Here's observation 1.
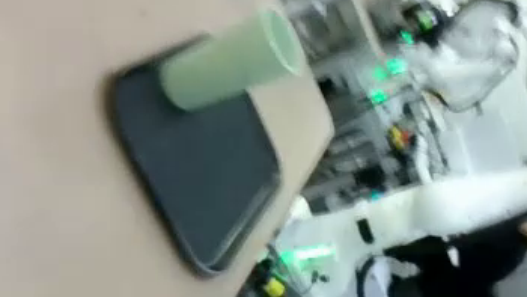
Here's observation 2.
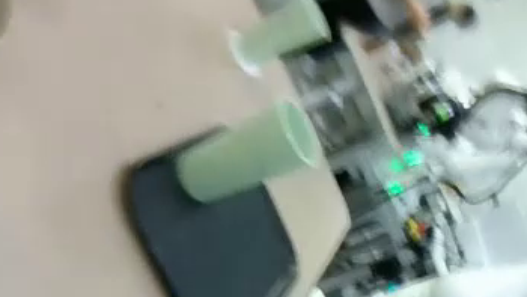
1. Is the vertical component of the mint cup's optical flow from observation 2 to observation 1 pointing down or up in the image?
Up.
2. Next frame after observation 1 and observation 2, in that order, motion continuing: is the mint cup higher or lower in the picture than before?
Lower.
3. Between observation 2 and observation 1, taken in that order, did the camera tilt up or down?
Down.
